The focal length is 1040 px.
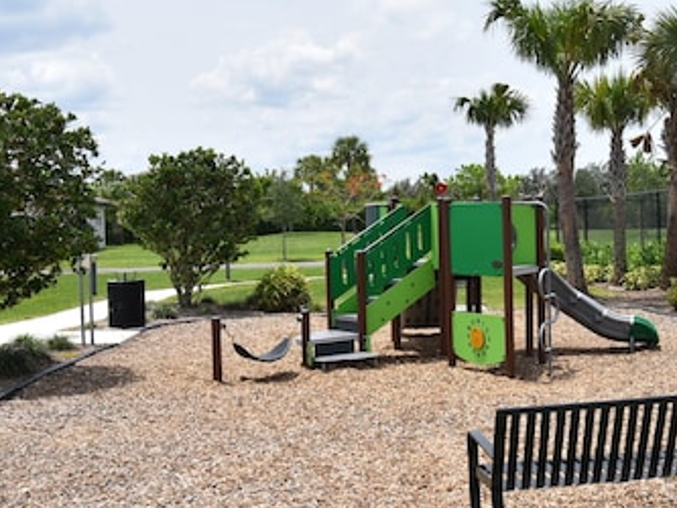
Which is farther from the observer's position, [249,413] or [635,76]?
[635,76]

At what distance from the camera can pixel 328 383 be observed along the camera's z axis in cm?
1098

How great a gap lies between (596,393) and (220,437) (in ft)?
12.3

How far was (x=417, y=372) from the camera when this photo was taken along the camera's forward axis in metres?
11.3

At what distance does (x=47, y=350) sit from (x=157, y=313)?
4.93 m

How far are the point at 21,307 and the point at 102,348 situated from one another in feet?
28.2

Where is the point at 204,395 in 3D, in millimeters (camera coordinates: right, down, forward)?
(-1333, 1417, 10528)

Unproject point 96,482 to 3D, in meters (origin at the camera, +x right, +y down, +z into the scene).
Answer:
(-1.62, 1.54, 7.13)

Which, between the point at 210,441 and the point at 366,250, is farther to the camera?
the point at 366,250

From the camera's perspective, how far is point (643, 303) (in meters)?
19.9

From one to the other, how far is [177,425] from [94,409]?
51.4 inches

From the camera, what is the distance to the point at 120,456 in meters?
7.92

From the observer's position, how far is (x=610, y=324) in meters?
12.7

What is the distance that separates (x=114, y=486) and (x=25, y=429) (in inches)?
93.3

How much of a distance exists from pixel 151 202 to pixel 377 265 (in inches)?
327

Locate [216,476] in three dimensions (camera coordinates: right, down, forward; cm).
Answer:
(-82, 152, 714)

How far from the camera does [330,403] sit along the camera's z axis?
980cm

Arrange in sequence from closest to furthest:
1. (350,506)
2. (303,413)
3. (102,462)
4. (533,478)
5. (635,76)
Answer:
(533,478) < (350,506) < (102,462) < (303,413) < (635,76)

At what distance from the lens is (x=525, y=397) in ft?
31.5

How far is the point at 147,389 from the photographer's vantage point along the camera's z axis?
11.0m

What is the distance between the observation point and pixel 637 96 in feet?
87.6

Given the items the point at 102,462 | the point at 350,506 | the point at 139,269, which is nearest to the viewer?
the point at 350,506
